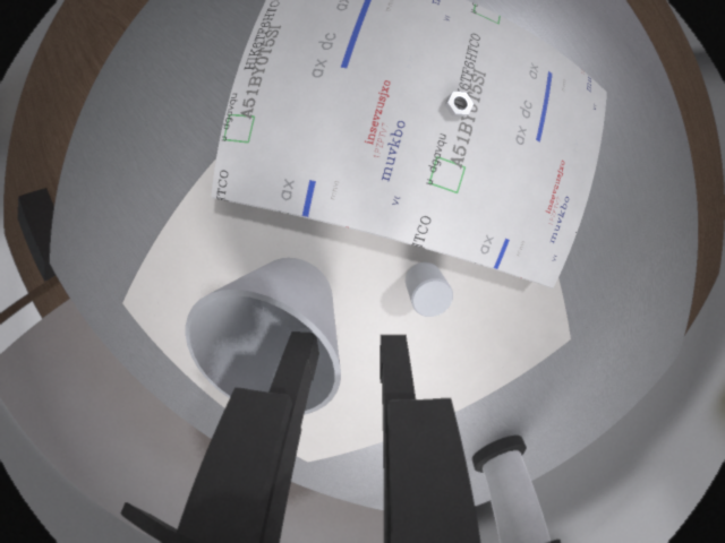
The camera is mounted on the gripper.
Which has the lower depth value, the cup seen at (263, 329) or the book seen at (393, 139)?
the book
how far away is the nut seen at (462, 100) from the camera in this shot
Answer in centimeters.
11.0 cm
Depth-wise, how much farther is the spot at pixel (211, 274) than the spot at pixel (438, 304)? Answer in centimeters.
2.9 cm
